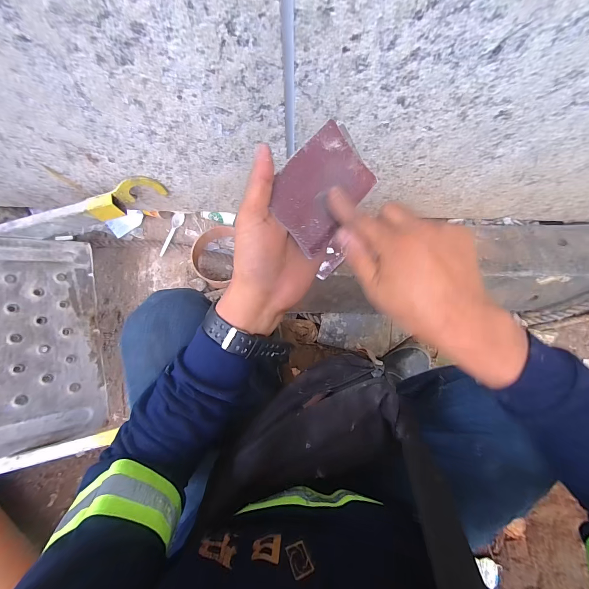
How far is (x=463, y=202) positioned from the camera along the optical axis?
2.138ft

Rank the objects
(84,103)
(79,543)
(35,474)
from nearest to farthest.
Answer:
(79,543), (84,103), (35,474)

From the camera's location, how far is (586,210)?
67.5 cm

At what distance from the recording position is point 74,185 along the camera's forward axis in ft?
2.054

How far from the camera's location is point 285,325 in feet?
2.539

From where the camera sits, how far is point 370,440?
0.324m

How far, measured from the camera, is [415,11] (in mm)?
270

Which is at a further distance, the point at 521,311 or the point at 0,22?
the point at 521,311

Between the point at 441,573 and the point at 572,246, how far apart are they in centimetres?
79.5

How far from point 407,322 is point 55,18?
1.439 ft

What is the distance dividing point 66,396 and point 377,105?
0.749 metres

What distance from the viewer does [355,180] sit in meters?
0.297

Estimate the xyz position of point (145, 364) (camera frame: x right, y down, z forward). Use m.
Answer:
(-0.171, 0.081, 0.333)

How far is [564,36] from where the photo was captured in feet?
0.943

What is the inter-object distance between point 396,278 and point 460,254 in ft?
0.170

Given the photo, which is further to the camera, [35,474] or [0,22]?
[35,474]

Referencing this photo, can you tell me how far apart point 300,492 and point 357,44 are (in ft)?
1.582

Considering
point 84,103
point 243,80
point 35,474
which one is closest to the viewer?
point 243,80

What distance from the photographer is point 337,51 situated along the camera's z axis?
31.1 cm

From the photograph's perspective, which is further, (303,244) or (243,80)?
(243,80)

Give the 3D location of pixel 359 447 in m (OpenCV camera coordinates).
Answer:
(0.072, 0.169, 0.321)

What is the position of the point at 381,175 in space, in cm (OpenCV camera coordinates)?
(16.4, -22.5, 54.8)

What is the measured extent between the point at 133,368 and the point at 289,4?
0.405 metres
